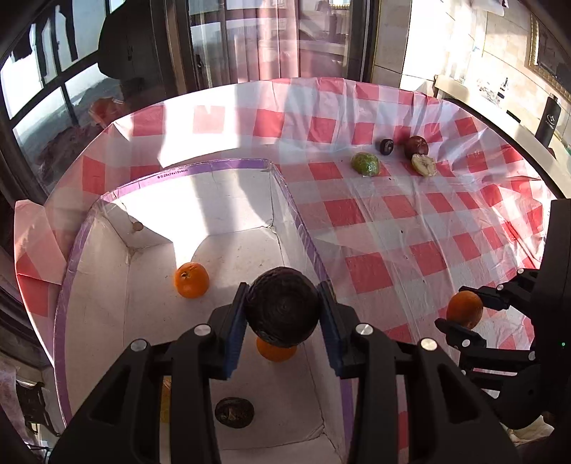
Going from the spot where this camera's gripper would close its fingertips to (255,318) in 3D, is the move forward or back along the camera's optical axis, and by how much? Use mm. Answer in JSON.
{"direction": "back", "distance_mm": 33}

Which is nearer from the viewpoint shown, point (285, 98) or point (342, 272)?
point (342, 272)

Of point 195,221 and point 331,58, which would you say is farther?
point 331,58

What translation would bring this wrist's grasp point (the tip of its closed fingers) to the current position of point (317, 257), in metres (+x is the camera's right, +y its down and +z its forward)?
(0.025, -0.018, 0.033)

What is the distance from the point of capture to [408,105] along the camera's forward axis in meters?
0.39

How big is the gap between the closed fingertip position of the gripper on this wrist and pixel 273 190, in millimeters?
152

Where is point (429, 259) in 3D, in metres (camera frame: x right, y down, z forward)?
(0.228, 0.039, 0.291)

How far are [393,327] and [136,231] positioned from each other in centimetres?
38.0

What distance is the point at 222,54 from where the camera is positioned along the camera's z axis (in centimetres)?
43.3

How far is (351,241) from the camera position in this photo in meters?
0.31

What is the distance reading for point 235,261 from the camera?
11.53 inches

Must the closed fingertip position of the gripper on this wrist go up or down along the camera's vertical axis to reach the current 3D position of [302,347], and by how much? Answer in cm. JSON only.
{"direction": "down", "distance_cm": 9.2}

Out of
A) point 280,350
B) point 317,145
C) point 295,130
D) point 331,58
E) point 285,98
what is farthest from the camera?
point 331,58

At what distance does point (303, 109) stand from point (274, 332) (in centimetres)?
39.7

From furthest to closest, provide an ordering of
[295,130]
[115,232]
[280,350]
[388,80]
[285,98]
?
[388,80] > [295,130] > [285,98] > [115,232] > [280,350]

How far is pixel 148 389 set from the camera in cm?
4.7

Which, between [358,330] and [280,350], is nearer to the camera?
[358,330]

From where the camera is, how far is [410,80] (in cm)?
44.8

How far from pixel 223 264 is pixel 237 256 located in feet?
0.08

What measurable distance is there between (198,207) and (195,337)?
23.9 centimetres

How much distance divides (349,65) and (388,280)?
0.66 meters

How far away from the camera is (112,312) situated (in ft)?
0.70

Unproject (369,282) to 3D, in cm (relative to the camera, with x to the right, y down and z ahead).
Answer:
(11.2, 6.3, 27.3)

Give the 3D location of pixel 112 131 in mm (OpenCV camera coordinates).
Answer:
(-298, -178, 262)

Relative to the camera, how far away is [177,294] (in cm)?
26.1

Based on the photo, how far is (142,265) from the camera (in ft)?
0.93

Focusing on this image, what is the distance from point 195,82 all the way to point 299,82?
0.668 ft
